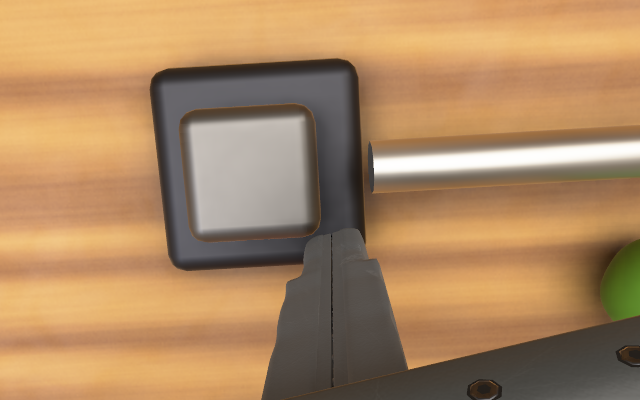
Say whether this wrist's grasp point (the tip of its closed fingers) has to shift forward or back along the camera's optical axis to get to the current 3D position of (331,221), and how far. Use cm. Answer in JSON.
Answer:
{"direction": "forward", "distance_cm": 3.0}

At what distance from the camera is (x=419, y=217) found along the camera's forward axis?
243 millimetres

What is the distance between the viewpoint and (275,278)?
0.812 ft

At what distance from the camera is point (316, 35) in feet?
0.749

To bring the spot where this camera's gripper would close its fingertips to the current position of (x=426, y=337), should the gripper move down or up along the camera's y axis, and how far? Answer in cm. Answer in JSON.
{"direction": "down", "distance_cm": 5.3}

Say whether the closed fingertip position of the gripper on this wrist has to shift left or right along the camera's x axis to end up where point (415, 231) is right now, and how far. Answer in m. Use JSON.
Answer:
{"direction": "right", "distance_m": 0.044}

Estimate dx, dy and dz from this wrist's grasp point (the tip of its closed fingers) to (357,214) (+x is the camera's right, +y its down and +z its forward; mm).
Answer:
(10, -17, 32)

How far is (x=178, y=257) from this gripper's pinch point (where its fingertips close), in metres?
0.084

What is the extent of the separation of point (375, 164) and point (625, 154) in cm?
9.8

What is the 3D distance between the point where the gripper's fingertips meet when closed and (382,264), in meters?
0.069

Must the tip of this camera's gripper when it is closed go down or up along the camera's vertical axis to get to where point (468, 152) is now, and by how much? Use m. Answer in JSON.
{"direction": "up", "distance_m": 0.043}

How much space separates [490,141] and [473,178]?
16mm

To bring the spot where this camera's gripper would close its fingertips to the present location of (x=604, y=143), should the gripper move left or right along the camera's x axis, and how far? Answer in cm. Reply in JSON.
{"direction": "right", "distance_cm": 10.4}

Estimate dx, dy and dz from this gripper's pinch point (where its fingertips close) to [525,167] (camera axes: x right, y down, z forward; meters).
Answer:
(0.073, -0.037, -0.008)

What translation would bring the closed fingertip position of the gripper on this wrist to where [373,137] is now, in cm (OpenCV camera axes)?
(2.0, -5.7, 5.2)

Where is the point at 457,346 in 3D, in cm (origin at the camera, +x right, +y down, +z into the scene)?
(7.8, 8.3, 25.4)

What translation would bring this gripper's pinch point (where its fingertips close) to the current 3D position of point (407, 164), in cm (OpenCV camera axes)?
(2.6, -3.8, -0.8)

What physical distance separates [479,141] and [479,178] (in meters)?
0.015

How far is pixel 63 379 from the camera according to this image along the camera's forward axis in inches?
10.08

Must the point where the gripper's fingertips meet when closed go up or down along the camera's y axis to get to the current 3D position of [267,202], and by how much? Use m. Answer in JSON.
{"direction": "up", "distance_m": 0.023}
